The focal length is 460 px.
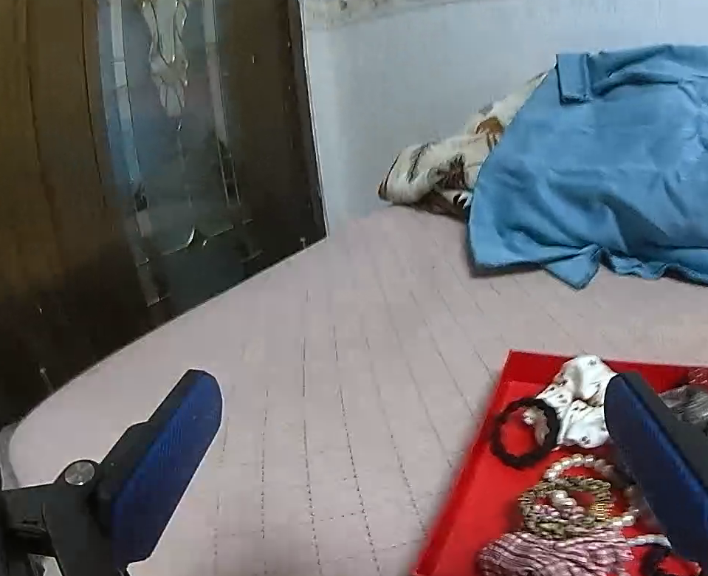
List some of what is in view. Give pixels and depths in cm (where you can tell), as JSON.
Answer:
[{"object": "patterned blanket", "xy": [448, 161], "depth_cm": 80.0}, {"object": "glass panel", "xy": [175, 28]}]

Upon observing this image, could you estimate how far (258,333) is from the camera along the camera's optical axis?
1.777 ft

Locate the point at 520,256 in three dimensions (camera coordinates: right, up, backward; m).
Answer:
(0.234, 0.042, -0.606)

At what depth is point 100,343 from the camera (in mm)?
814

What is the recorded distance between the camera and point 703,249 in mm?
493

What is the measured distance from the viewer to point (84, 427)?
15.35 inches

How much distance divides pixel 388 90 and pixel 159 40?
0.601 meters

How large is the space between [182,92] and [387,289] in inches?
26.13

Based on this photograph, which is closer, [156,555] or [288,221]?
[156,555]

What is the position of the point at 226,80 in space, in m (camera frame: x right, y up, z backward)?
(-0.318, 0.482, -0.969)

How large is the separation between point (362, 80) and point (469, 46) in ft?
1.065

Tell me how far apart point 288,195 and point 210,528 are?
1.022 m

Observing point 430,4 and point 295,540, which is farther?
point 430,4

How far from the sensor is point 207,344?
1.725ft

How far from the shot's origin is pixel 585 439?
0.888ft

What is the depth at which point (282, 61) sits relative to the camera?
3.573 ft

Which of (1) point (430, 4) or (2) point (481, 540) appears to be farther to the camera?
(1) point (430, 4)

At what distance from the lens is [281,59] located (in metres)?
1.084
